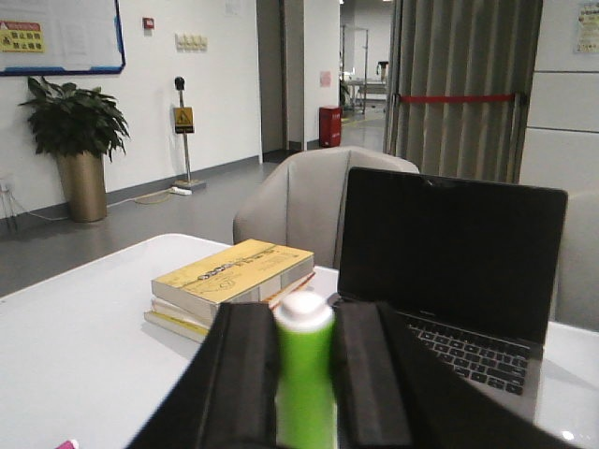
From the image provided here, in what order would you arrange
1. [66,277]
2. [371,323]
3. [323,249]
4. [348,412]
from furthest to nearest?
[323,249], [66,277], [371,323], [348,412]

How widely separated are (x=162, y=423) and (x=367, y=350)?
1.63 inches

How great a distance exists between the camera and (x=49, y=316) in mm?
703

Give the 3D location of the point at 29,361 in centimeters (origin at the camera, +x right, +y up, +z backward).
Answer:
(-34.2, -18.9, -59.6)

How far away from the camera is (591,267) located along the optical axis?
79.9cm

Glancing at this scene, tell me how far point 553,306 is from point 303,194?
585 millimetres

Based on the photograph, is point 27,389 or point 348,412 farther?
point 27,389

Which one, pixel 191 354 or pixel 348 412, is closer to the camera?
pixel 348 412

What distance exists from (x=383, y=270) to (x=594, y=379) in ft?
0.95

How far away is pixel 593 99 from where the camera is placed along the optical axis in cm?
248.3

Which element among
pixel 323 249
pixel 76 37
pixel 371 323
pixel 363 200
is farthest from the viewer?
pixel 76 37

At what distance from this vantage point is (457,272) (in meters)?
0.64

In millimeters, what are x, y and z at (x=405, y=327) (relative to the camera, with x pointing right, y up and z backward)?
(24, -25, -100)

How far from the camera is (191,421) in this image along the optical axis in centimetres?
7.5

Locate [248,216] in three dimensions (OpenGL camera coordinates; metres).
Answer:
(-0.117, -0.007, -1.119)

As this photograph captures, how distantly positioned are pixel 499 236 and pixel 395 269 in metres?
0.15

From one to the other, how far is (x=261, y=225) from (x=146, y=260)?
31.4cm

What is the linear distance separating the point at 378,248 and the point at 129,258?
50.1 cm

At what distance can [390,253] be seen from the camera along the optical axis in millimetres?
689

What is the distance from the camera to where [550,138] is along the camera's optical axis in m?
2.65

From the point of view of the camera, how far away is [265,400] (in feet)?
0.26

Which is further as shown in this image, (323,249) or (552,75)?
(552,75)

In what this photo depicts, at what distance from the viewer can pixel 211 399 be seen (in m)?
0.08
